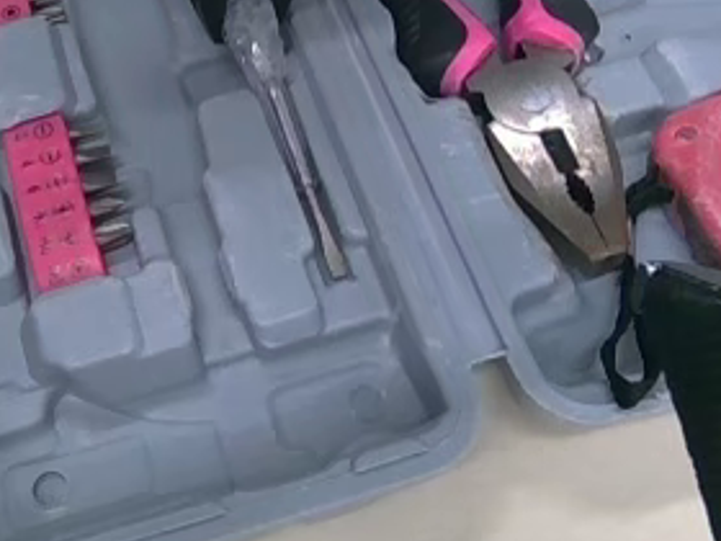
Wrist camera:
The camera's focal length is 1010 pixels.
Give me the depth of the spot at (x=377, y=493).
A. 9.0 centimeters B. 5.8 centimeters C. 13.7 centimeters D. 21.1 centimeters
D. 21.1 centimeters

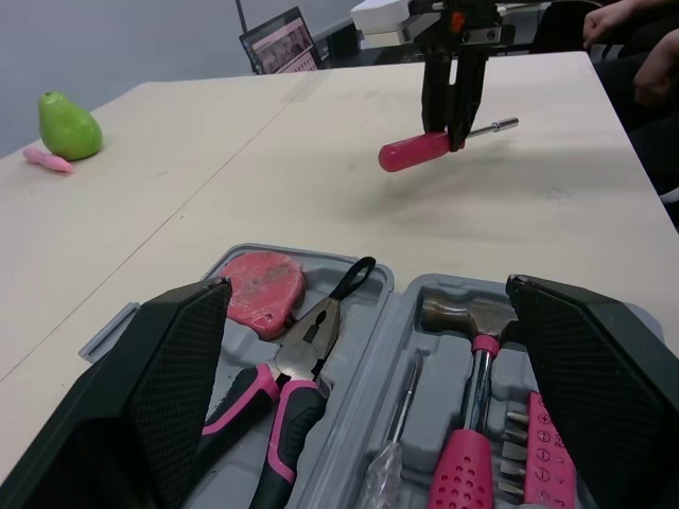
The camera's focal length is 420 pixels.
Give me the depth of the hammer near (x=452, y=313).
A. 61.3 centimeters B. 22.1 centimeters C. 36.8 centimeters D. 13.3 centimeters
B. 22.1 centimeters

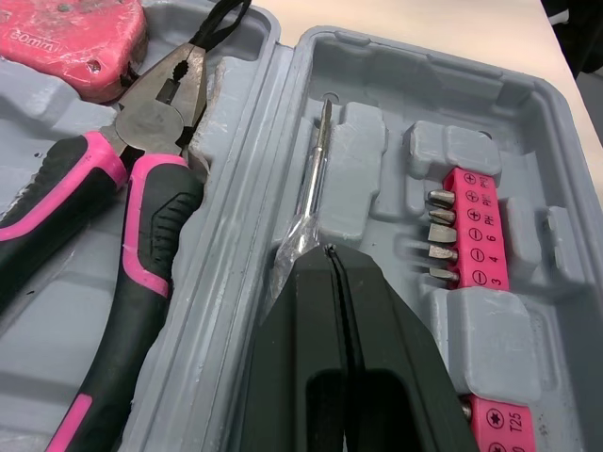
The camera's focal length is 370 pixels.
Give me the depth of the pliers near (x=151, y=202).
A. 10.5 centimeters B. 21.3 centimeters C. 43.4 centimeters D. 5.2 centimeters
A. 10.5 centimeters

